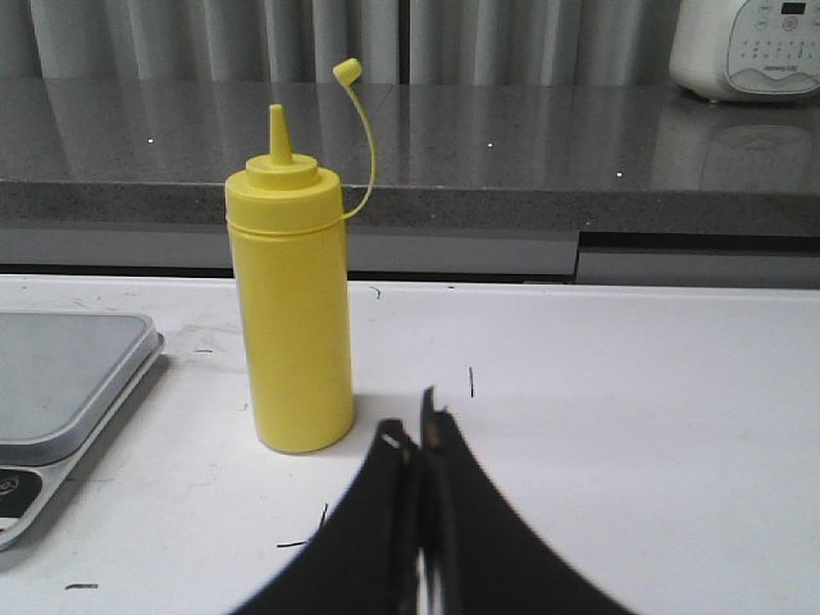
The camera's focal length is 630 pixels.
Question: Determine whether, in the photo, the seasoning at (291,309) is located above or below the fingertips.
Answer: above

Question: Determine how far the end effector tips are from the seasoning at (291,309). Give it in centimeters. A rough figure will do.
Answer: 24 cm

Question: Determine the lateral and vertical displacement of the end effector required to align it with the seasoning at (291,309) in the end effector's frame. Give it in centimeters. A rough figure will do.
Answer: 7 cm to the left, then 6 cm down

